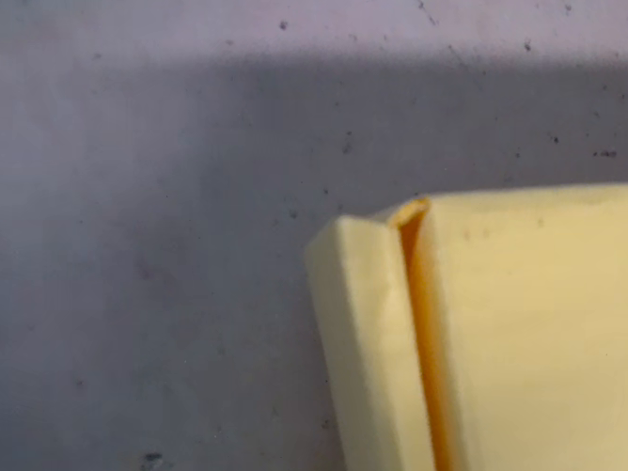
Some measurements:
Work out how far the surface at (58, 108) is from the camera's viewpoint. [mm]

119 mm

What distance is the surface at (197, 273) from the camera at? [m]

0.118 m

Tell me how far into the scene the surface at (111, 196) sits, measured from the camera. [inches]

4.6 in

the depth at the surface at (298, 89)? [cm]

12.8 cm

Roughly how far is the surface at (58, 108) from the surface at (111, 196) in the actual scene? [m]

0.013 m

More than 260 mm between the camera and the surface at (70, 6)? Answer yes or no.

No

